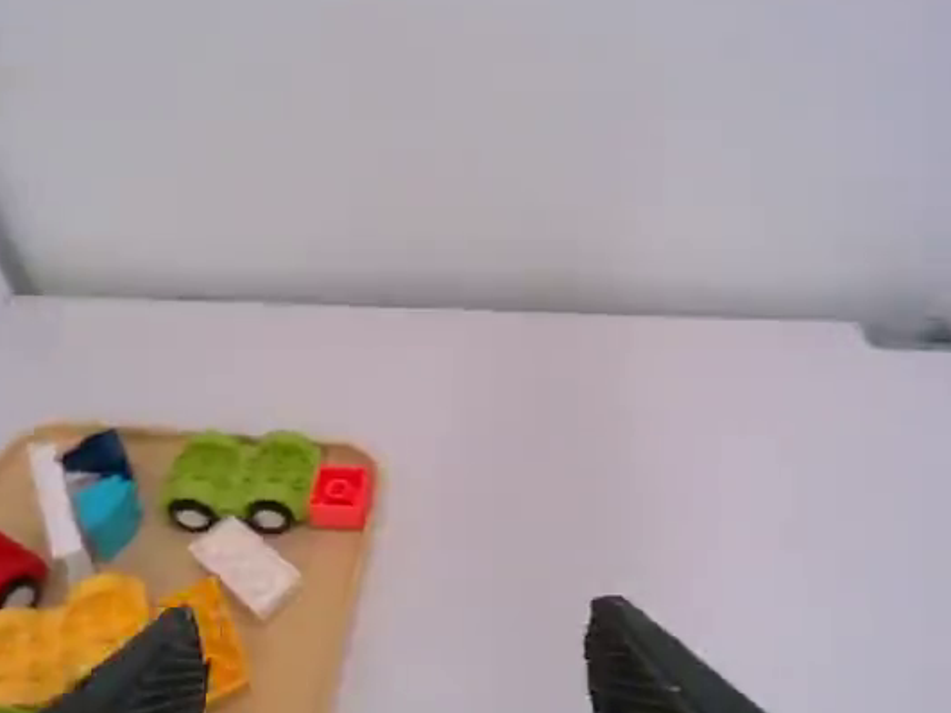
Operator: From the wrist camera, does the small red brick near 339,495 show up left or right of the gripper?
Robot: left
Operator: From the wrist camera, does the white brick near 248,566 show up left or right of the gripper?
Robot: left
Operator: how far till the fingertips are even with the white brick near 248,566
Robot: 234 mm
Operator: How far past the fingertips, in the pointing direction, is the small red brick near 339,495?
Robot: 278 mm
